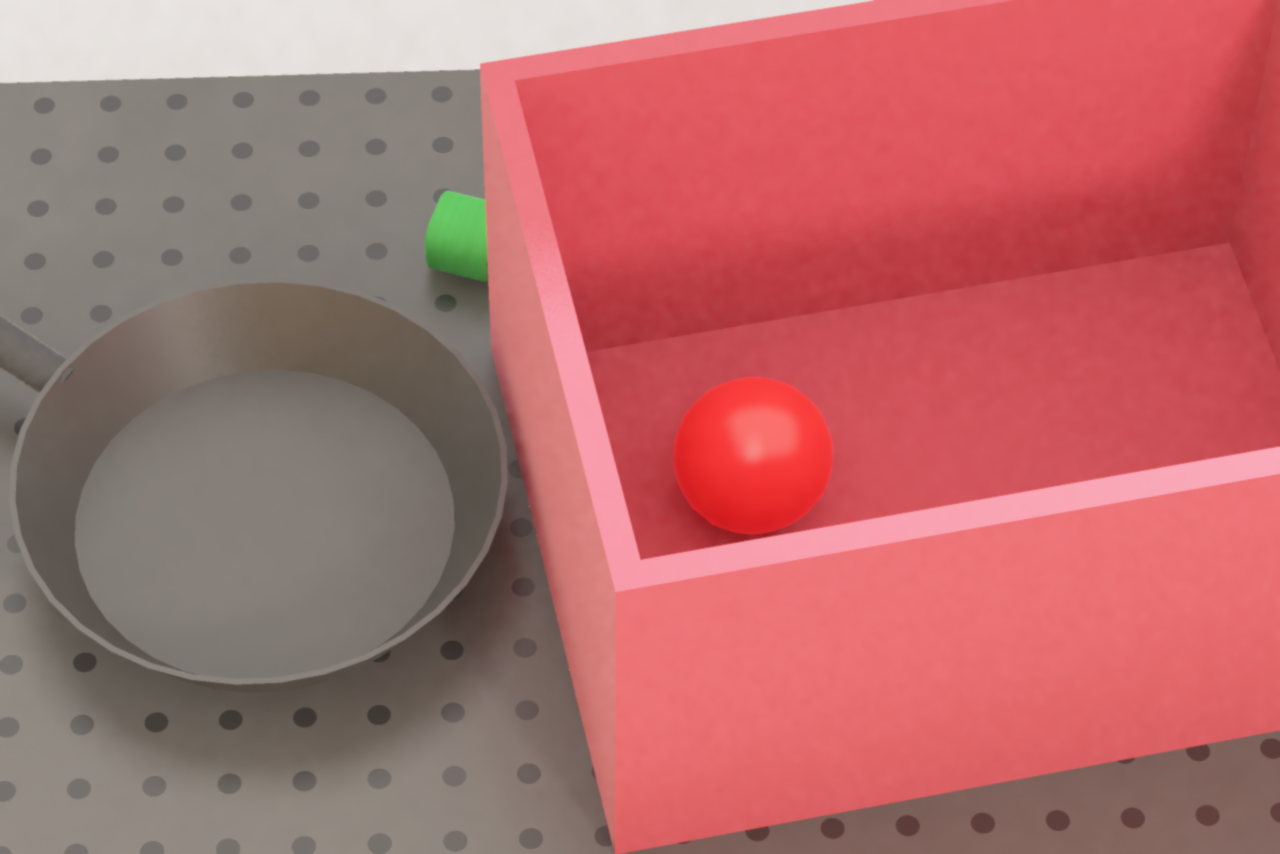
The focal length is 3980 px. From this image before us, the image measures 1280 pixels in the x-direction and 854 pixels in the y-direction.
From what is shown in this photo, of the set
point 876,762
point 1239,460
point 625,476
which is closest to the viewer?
point 1239,460

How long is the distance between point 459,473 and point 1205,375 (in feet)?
1.249

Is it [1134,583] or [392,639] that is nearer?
[1134,583]

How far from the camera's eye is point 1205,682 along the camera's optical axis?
72.37 inches

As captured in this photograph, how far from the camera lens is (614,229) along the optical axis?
6.367ft

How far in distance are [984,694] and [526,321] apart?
270 millimetres

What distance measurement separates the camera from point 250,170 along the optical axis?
2.088 metres

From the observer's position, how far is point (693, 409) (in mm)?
1920

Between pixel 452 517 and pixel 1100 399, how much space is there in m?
0.332

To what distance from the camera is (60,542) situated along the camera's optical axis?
1.930 m

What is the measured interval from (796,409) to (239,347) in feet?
0.961

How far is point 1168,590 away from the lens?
1.765 m

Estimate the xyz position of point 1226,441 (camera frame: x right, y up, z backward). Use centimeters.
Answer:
(29.2, -0.7, -198.5)

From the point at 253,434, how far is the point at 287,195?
15.7 cm

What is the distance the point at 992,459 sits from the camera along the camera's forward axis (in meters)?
1.978

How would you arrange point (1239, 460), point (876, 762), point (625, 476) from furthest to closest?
1. point (625, 476)
2. point (876, 762)
3. point (1239, 460)

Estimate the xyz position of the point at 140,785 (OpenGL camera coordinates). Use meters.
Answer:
(-0.234, -0.168, -1.868)

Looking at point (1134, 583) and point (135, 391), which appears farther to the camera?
point (135, 391)

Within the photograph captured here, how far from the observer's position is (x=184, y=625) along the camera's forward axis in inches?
75.44

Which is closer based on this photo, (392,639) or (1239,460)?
(1239,460)

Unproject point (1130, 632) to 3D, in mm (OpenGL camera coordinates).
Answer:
(220, -92, -1788)

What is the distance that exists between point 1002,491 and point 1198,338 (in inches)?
5.58

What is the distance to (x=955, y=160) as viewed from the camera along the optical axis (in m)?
1.955
